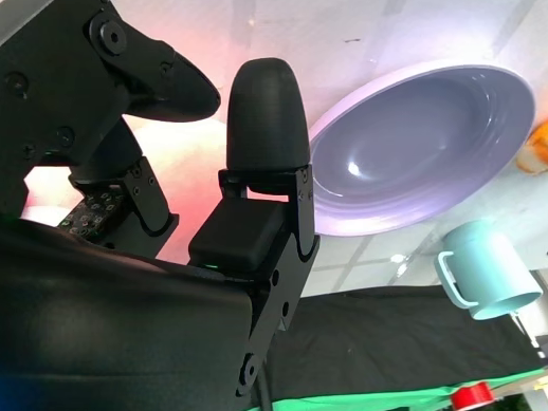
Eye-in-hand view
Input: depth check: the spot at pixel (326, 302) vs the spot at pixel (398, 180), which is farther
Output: spot at pixel (326, 302)
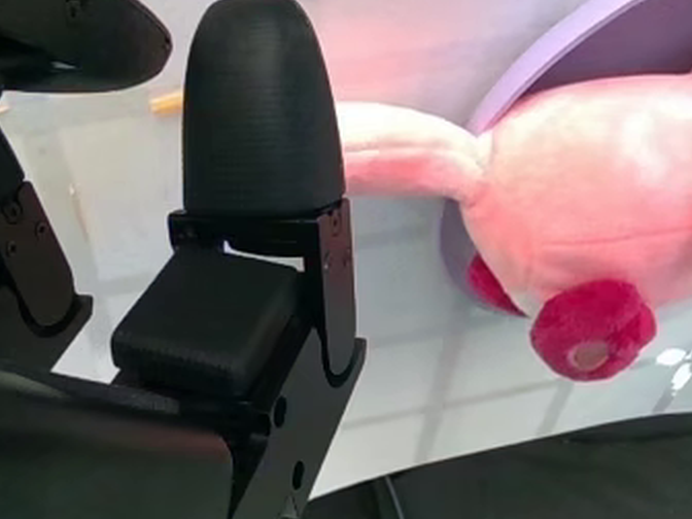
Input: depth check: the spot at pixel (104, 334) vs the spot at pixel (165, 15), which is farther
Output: spot at pixel (104, 334)
